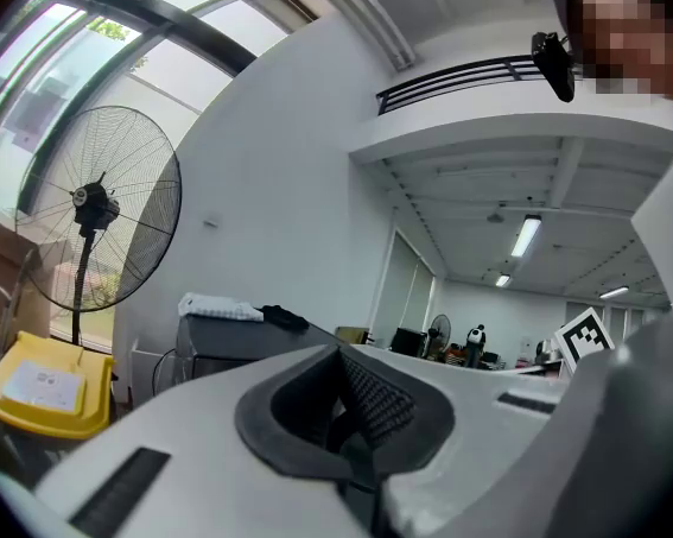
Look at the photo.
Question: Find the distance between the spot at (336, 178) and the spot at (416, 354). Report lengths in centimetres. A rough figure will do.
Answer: 254 centimetres

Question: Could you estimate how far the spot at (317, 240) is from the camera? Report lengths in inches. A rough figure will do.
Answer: 58 inches

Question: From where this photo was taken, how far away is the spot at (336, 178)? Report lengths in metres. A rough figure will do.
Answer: 1.52 metres

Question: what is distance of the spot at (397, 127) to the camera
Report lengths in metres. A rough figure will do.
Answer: 1.24 metres

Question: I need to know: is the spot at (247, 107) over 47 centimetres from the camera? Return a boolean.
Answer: true

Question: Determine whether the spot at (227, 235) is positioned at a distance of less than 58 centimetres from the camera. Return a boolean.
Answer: false

